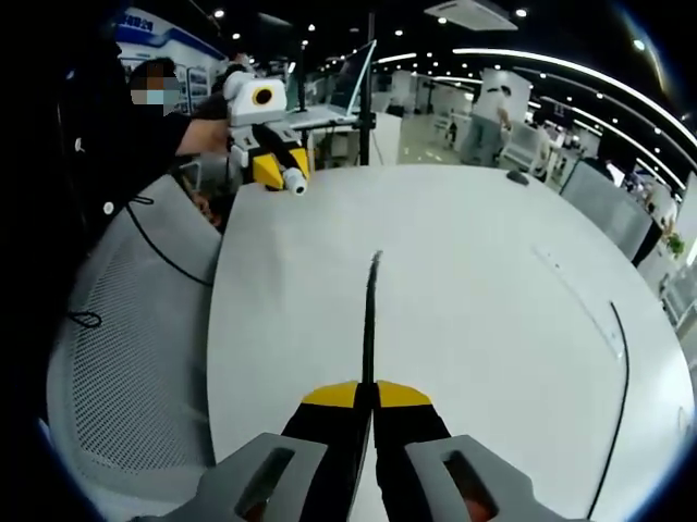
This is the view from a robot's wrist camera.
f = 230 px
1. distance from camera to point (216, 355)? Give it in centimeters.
21.4
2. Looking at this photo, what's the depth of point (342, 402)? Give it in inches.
3.1
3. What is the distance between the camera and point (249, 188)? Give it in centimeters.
52.8
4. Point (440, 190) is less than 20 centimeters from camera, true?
nope
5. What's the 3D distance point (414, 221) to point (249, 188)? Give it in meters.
0.418
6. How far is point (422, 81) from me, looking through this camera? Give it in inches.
154.7
